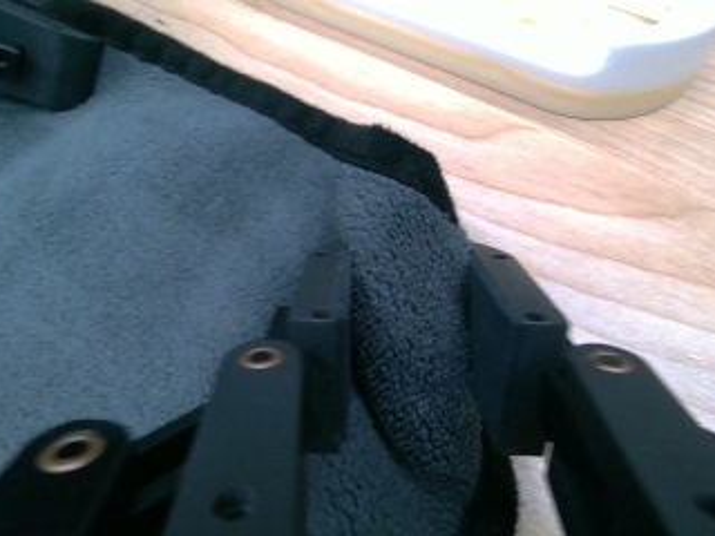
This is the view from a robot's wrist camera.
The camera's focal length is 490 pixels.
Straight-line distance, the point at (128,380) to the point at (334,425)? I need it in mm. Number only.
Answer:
44
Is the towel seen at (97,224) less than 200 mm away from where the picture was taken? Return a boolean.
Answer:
true
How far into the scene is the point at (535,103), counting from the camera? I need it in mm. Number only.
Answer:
143
